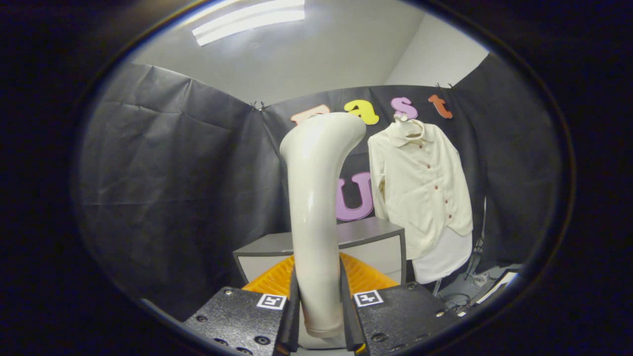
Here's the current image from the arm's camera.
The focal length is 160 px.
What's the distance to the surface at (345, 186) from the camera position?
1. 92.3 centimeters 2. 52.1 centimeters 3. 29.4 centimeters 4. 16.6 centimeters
1. 92.3 centimeters
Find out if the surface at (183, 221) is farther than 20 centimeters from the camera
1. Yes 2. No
1. Yes
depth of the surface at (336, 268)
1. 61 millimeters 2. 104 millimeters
2. 104 millimeters
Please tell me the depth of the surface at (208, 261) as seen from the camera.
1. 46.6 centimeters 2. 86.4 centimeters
1. 46.6 centimeters
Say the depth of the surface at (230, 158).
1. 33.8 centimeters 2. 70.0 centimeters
2. 70.0 centimeters
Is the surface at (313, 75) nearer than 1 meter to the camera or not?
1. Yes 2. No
2. No
